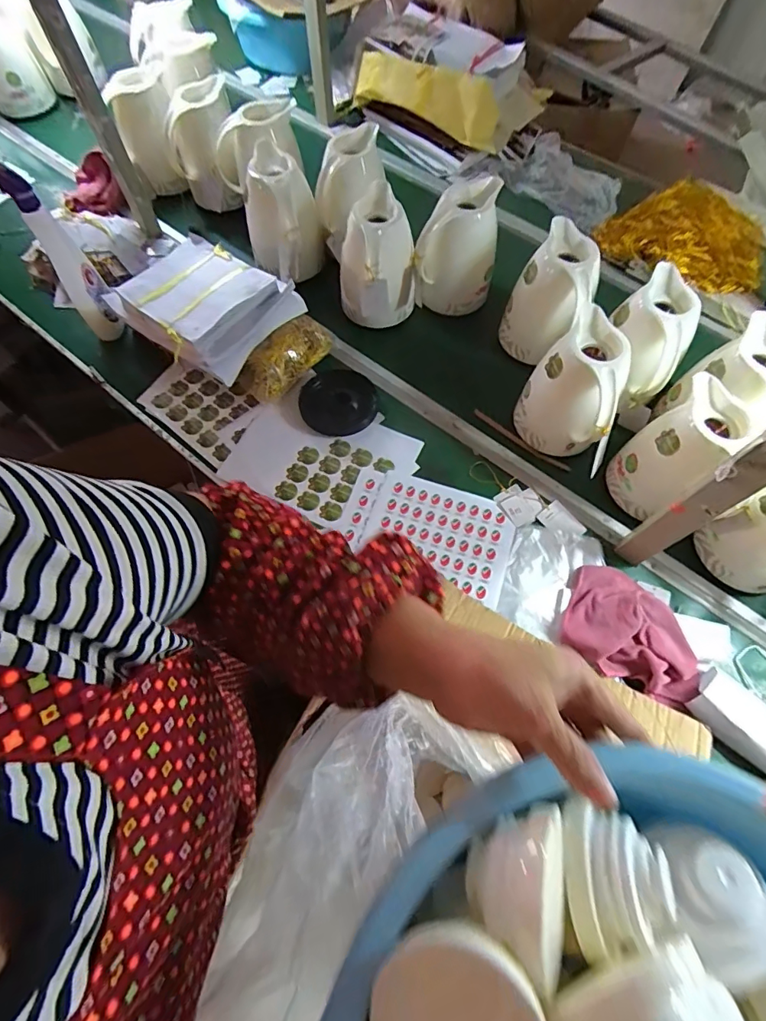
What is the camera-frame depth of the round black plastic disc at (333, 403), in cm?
86.0
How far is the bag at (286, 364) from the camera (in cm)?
84.9
